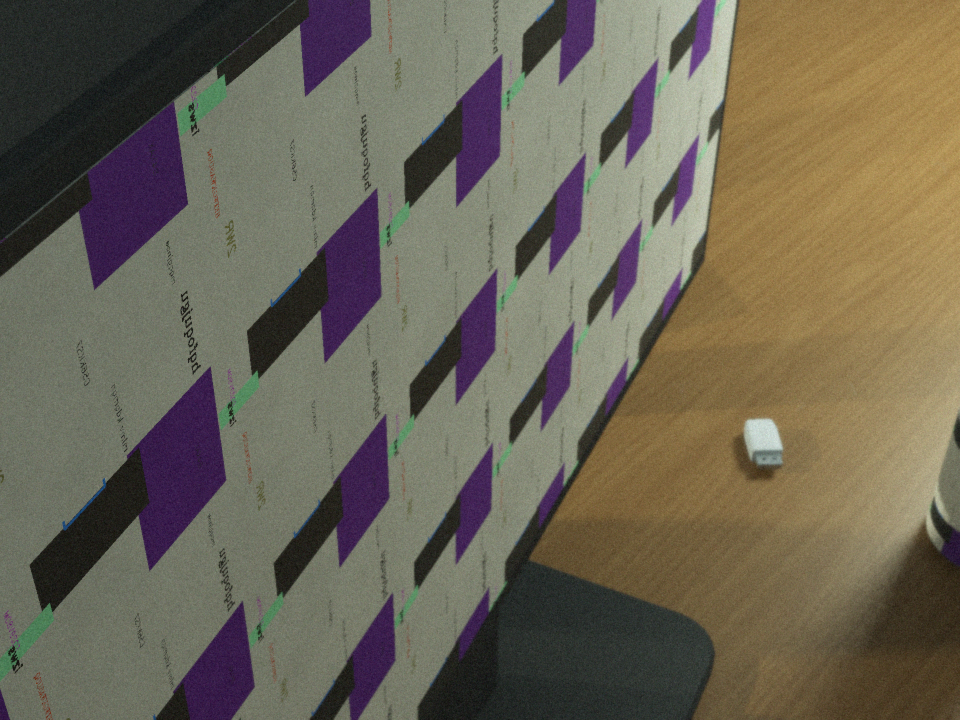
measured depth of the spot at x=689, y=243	31.0 in.
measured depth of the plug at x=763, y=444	33.4 in.
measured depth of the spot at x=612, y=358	27.6 in.
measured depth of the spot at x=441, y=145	17.1 in.
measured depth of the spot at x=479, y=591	23.9 in.
